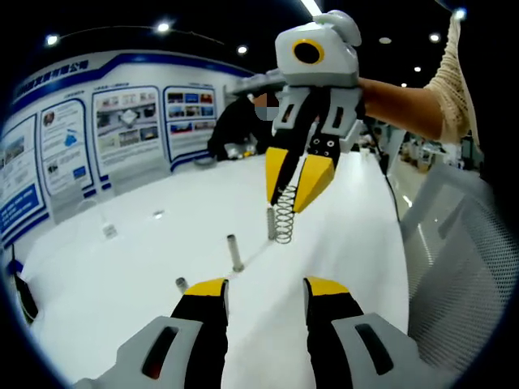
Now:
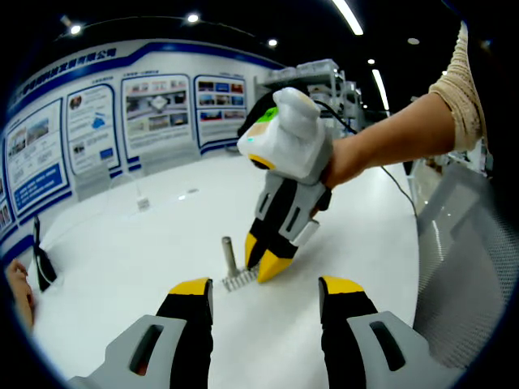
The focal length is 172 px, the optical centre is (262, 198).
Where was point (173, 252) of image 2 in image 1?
[140, 285]
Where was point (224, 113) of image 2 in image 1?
[194, 125]
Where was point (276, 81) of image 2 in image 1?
[246, 88]
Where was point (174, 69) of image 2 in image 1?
[144, 81]
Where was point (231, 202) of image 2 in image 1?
[198, 222]
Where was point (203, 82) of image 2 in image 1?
[172, 93]
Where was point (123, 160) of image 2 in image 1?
[96, 178]
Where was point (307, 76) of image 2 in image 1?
[277, 82]
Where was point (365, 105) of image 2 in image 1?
hidden
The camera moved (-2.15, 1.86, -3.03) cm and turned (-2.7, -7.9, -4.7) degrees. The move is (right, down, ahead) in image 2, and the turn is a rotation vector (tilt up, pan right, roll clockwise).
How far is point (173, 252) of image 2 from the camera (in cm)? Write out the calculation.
Same point in image 1: (140, 285)
Lens distortion: too large to triangulate
Depth by eye ~ 24.7 cm
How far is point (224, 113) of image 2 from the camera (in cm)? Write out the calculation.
Same point in image 1: (194, 125)
Lens distortion: too large to triangulate
Depth by eye ~ 235.5 cm
